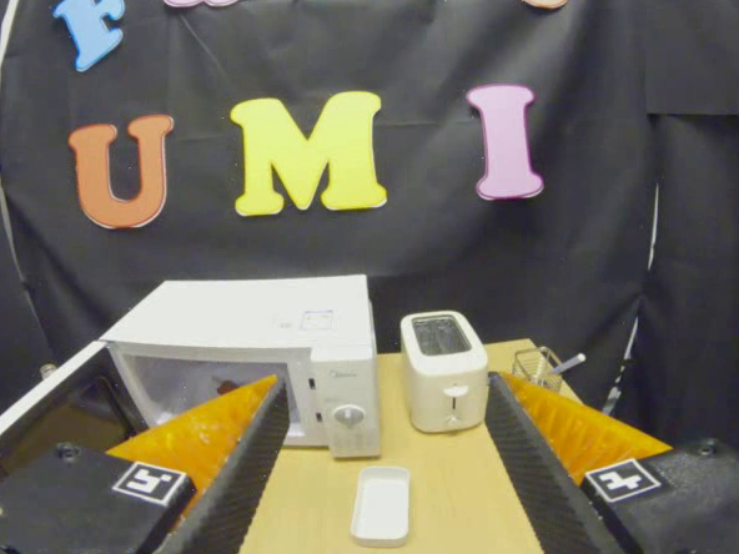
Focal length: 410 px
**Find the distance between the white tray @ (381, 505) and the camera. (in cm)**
49

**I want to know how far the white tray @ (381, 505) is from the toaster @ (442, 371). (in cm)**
26

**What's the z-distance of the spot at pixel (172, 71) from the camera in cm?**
76

